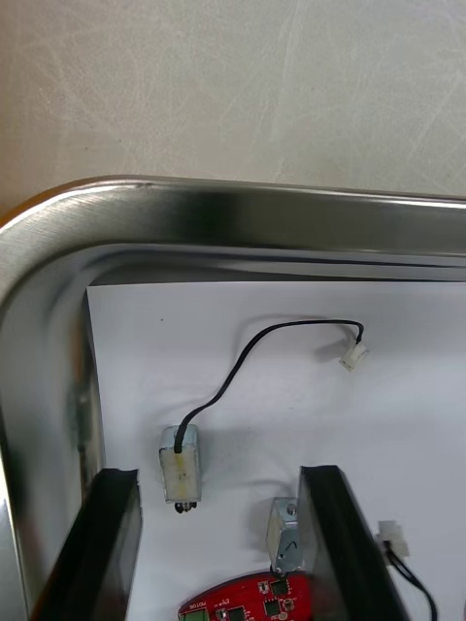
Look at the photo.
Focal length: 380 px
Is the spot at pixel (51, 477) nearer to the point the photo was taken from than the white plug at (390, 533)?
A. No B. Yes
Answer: B. Yes
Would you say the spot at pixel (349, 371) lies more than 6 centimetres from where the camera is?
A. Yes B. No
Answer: A. Yes
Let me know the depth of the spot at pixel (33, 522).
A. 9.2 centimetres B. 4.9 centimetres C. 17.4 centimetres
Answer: A. 9.2 centimetres
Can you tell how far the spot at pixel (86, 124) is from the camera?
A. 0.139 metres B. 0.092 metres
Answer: B. 0.092 metres
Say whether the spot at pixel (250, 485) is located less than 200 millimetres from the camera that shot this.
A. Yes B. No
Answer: A. Yes
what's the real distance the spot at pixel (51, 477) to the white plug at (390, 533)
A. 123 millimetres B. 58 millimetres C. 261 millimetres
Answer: A. 123 millimetres
